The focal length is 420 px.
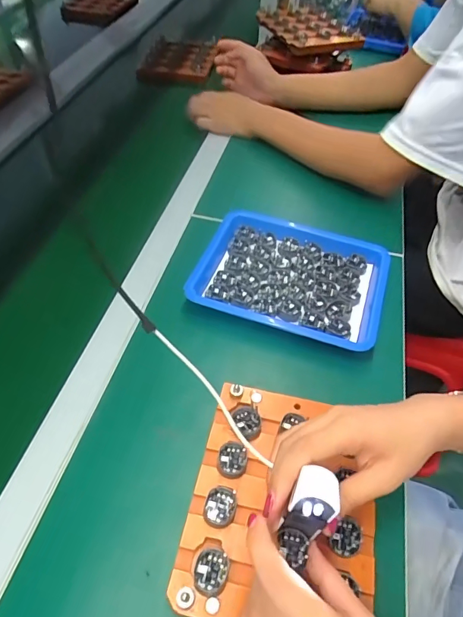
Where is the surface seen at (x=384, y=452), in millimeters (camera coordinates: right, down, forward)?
(102, 96, 274)

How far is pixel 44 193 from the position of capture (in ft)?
4.303

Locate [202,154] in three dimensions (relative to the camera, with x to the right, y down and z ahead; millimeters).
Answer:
(-51, -273, 754)

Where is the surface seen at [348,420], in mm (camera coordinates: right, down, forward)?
(78, 75, 272)

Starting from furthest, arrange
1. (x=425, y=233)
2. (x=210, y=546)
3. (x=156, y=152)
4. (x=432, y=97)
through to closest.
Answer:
(x=156, y=152)
(x=425, y=233)
(x=432, y=97)
(x=210, y=546)

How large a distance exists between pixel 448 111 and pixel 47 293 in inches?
43.39

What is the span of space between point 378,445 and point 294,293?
0.244 m

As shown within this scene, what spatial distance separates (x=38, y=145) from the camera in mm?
1293

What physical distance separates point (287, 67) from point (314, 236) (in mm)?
473

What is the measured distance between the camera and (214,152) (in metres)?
0.747

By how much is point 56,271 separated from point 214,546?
1.097m

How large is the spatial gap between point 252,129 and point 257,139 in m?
0.021

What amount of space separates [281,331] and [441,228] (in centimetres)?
40.8

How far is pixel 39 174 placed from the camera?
1.307m

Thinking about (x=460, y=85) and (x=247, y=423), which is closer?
(x=247, y=423)

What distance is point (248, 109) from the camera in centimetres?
66.6

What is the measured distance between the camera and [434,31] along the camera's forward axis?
27.42 inches

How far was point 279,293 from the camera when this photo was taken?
1.607 feet

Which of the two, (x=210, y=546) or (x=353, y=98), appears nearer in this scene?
(x=210, y=546)

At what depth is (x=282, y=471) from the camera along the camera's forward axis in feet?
0.846

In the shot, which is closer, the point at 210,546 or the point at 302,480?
the point at 302,480

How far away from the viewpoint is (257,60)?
753 mm

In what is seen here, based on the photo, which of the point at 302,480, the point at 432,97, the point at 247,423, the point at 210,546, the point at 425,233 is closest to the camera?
the point at 302,480
